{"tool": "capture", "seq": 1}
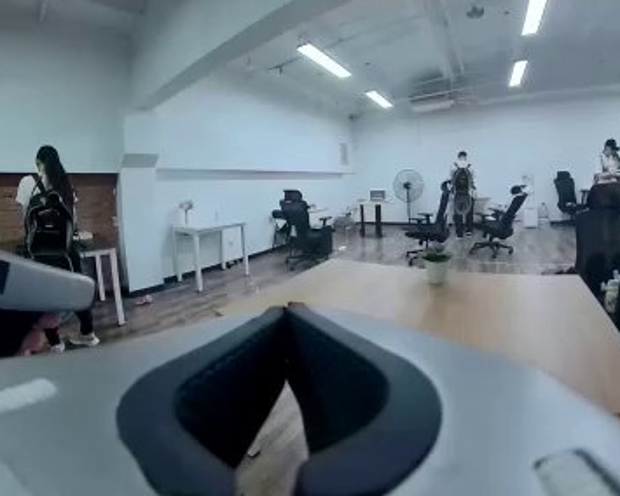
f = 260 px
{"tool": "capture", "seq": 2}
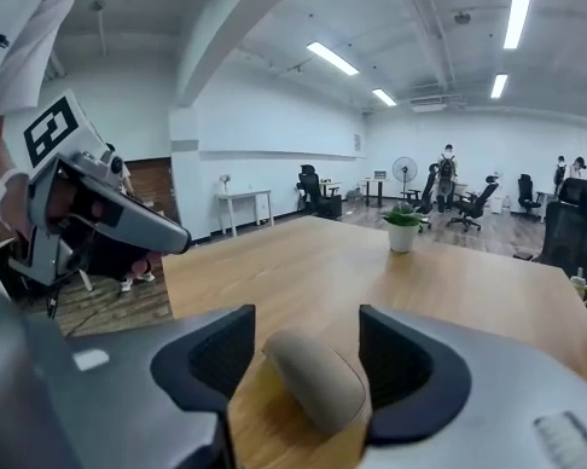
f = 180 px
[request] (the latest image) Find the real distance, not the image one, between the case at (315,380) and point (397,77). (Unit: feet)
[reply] 17.3 ft
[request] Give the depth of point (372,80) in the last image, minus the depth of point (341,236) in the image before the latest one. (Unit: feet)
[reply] -7.7 ft
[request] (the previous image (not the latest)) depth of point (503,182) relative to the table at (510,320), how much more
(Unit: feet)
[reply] 13.6 ft
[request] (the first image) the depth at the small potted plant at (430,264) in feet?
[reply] 3.3 ft
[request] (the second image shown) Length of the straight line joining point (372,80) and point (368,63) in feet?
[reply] 2.5 ft
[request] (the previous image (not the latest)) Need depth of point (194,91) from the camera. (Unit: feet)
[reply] 9.0 ft
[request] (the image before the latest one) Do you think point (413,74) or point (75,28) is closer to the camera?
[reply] point (75,28)
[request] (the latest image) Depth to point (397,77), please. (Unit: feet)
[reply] 9.8 ft
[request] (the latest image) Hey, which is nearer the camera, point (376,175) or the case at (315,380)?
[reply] the case at (315,380)
